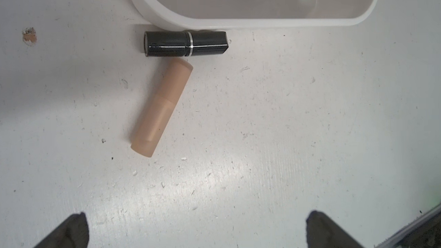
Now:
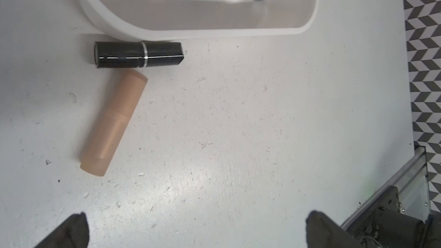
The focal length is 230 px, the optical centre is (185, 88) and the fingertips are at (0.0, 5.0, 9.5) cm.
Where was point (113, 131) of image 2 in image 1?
[160, 116]
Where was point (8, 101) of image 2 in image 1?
[72, 84]
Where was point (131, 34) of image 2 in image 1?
[177, 23]
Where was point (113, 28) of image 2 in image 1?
[160, 18]
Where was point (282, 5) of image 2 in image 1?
out of view
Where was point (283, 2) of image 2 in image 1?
out of view
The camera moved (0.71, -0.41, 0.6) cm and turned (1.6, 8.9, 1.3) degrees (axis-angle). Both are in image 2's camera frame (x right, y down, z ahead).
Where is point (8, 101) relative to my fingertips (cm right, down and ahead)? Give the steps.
Match in image 1: (72, 84)
Lens distortion: small
With the camera's turn undone = (72, 84) rotated by (-1.6, -8.9, -1.3) degrees = (24, 94)
Parallax in x = 24 - 8 = 16 px
Pixels from centre = 24 - 185 = -161 px
Depth = (focal length × move right - pixels from centre × move ahead) / parallax = (230 × 0.71 - (-161) × 0.6) / 16 = (163.3 - (-96.6)) / 16 = 259.9 / 16 = 16.2 cm
Right of the camera = (x - centre x) × depth / focal length = (8 - 185) × 16.2 / 230 = -12.5 cm
Down from the camera = (y - centre y) × depth / focal length = (101 - 88) × 16.2 / 230 = 0.9 cm
From the fingertips = (right, down, depth) - fingertips = (-12.5, 0.9, 16.2) - (0.0, 5.0, 9.5) = (-12.5, -4.1, 6.7) cm
Would the fingertips close on that exact spot? no
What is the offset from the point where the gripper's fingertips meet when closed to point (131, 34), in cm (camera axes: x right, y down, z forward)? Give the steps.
Match in image 1: (177, 23)
Lens distortion: small
With the camera's turn undone = (177, 23) rotated by (-1.6, -8.9, -1.3) degrees = (140, 29)
Parallax in x = 140 - 131 = 9 px, too small to triangulate
Depth by eye ≈ 15.4 cm
Right of the camera ≈ -3.6 cm
Down from the camera ≈ -3.4 cm
From the fingertips = (right, down, depth) - fingertips = (-3.6, -3.4, 15.4) - (0.0, 5.0, 9.5) = (-3.6, -8.4, 5.9) cm
Would the fingertips close on that exact spot? no
